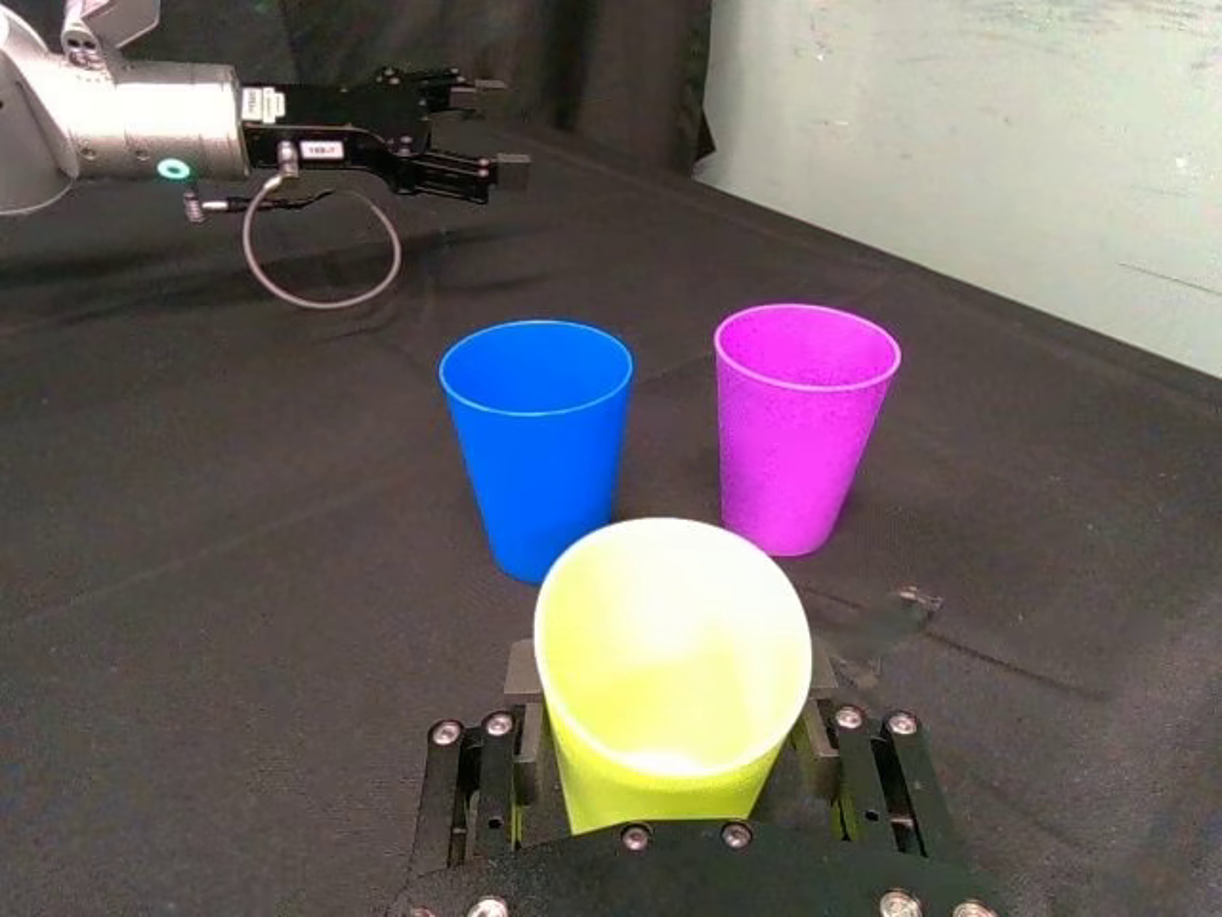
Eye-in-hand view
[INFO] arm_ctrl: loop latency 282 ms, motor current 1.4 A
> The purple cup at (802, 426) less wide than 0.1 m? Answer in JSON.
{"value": true}
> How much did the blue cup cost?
I can't tell its price from the photo.
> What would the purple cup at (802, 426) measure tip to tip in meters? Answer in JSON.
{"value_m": 0.096}
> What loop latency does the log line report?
282 ms
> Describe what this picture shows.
A gripper holds a yellow-green cup near a blue cup and a purple cup on a dark cloth, with another robot arm at the upper left and a pale wall at the right.
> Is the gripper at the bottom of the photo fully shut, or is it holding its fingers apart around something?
Apart, around a cup
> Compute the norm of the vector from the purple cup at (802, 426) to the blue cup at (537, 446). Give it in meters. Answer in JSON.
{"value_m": 0.087}
